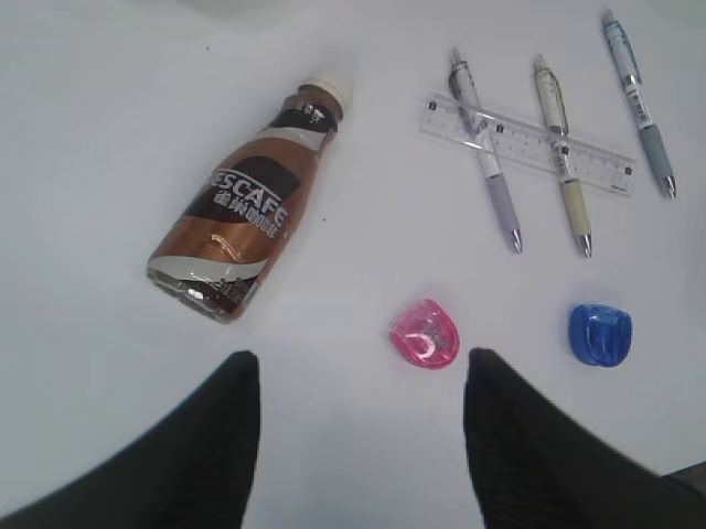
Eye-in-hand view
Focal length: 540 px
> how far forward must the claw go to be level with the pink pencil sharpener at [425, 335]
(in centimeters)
19.6
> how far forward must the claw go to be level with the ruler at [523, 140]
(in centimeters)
28.2
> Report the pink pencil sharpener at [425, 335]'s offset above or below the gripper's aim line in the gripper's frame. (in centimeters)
down 10.1
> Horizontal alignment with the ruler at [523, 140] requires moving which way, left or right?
right
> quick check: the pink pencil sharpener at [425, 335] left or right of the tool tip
right
